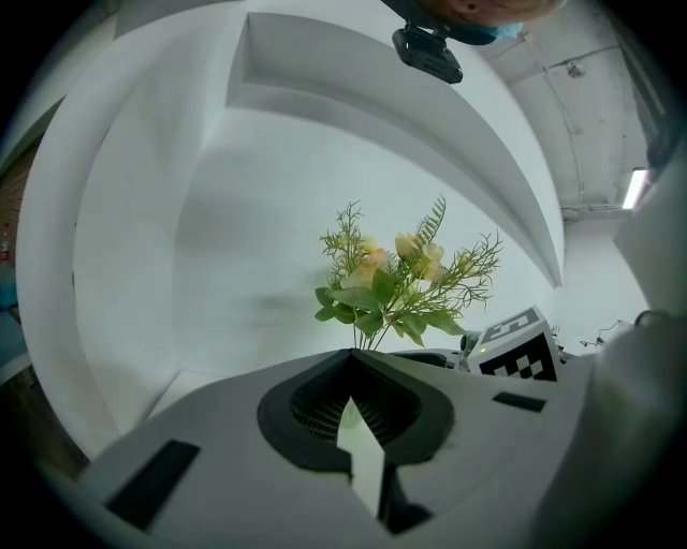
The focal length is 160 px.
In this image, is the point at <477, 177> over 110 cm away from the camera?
Nope
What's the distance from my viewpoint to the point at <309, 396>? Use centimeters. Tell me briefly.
Around 6.5 cm.
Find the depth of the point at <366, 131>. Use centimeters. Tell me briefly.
Maybe 31.2 cm.
